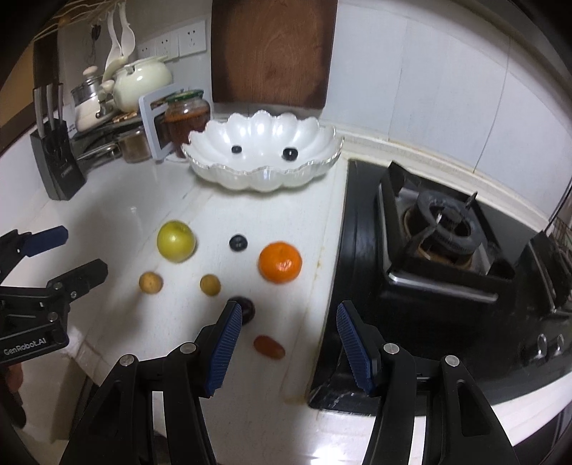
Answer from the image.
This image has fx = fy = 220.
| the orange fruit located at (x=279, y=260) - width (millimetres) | 44 |
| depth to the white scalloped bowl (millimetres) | 398 |
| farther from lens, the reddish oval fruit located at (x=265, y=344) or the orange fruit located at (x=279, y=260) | orange fruit |
